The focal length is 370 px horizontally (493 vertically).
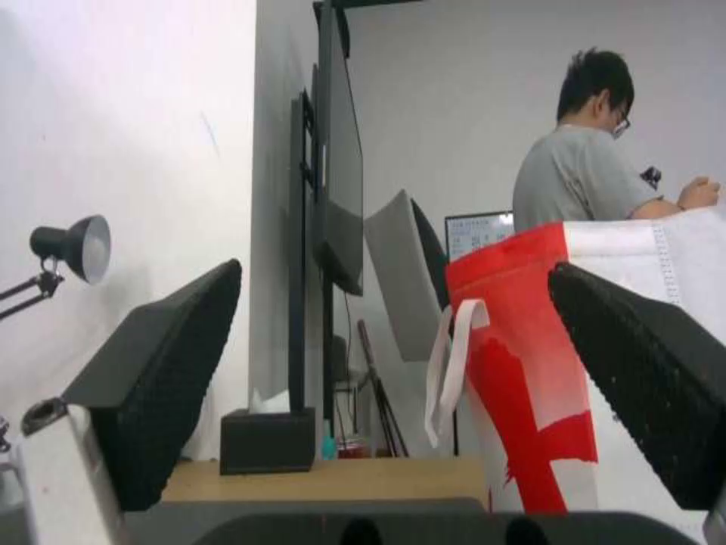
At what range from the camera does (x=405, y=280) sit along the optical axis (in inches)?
75.73

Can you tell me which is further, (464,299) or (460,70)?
(460,70)

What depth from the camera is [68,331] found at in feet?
3.30

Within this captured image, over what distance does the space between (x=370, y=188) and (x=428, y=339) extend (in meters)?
1.47

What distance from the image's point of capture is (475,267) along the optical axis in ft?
1.15

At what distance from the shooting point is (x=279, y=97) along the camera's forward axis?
4.055 feet

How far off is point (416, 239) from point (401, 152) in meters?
1.47

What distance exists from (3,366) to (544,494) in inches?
53.39

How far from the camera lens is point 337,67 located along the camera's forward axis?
44.00 inches

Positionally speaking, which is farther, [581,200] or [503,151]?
[503,151]

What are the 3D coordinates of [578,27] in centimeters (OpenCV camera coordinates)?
(173.2, -150.6, 296.3)

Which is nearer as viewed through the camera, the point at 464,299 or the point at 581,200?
the point at 464,299

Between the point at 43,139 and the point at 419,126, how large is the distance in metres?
2.55

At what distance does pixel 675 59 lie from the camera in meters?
2.81

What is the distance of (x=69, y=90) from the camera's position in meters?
1.09

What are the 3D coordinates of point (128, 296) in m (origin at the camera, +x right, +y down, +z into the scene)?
(-0.653, 0.046, 1.001)

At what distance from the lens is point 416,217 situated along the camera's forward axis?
6.104 ft

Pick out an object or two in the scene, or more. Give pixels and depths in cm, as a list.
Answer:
- bag (529, 393): 31.6 cm
